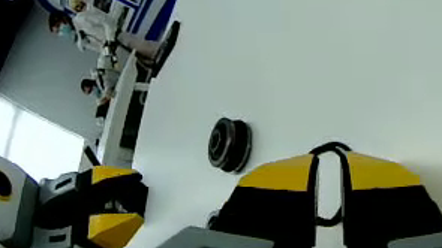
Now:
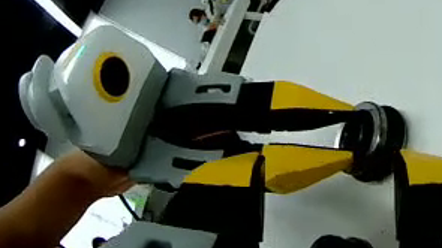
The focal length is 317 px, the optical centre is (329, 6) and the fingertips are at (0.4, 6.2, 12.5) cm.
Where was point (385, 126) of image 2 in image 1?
[236, 131]
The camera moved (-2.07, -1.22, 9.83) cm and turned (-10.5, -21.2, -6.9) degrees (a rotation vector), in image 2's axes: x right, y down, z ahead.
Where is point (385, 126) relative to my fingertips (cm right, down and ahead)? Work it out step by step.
Same point in image 1: (236, 131)
Lens distortion: too large to triangulate
Estimated depth ~ 14.7 cm
Right of the camera ~ 2.8 cm
Down from the camera ~ 6.0 cm
From the fingertips = (right, down, depth) - fingertips = (2.8, 6.0, 14.7) - (0.4, 6.2, 12.5) = (2.4, -0.2, 2.2) cm
Between the fingers? no
